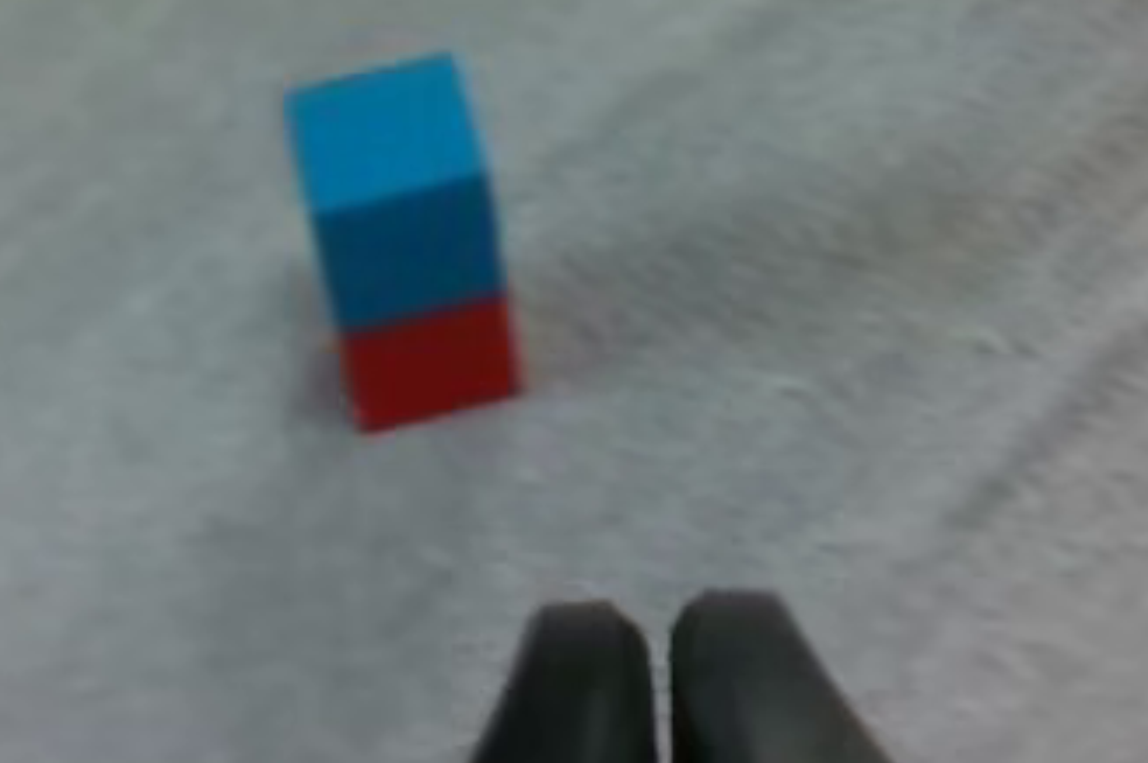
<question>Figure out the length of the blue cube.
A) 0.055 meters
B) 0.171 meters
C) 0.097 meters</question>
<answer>A</answer>
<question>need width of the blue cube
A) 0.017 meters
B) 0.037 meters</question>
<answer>B</answer>
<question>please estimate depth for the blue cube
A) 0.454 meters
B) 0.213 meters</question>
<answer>A</answer>
